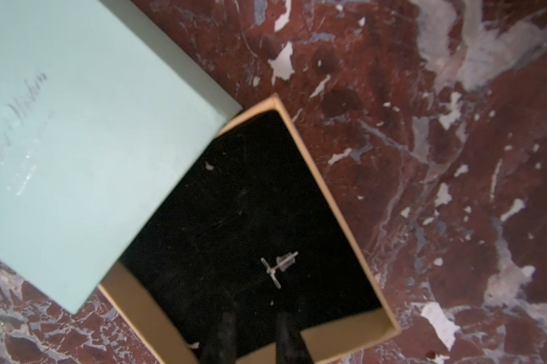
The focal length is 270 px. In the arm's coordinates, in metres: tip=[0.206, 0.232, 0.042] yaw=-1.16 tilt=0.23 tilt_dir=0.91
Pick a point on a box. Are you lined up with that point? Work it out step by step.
Box: at (344, 335)
Where the gripper would land: (259, 290)
Gap right in the image: about 0.033 m
Gap up in the image: about -0.011 m
Image right, in the arm's axes = (cos(yaw), sin(yaw)) = (cos(-1.16), sin(-1.16)) = (0.399, -0.917)
Image up, in the arm's axes = (-sin(yaw), cos(yaw)) = (0.917, 0.399)
Move = gap right * image right + gap up * image up = 0.033 * (0.399, -0.917) + (-0.011) * (0.917, 0.399) = (0.003, -0.035) m
Target = tip + move = (0.206, 0.232) + (0.003, -0.035) = (0.209, 0.197) m
Distance to move = sqrt(0.003^2 + (-0.035)^2) = 0.035 m
Lined up (within 0.02 m)? 0.035 >= 0.02, so no
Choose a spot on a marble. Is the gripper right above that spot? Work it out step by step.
Marble: at (465, 88)
Where the gripper would land: (259, 290)
Gap right in the image: about 0.074 m
Gap up in the image: about 0.075 m
Image right, in the arm's axes = (cos(yaw), sin(yaw)) = (cos(-1.16), sin(-1.16)) = (0.399, -0.917)
Image up, in the arm's axes = (-sin(yaw), cos(yaw)) = (0.917, 0.399)
Move = gap right * image right + gap up * image up = 0.074 * (0.399, -0.917) + 0.075 * (0.917, 0.399) = (0.098, -0.038) m
Target = tip + move = (0.206, 0.232) + (0.098, -0.038) = (0.304, 0.194) m
Distance to move = sqrt(0.098^2 + (-0.038)^2) = 0.105 m
Lined up (within 0.02 m)? 0.105 >= 0.02, so no
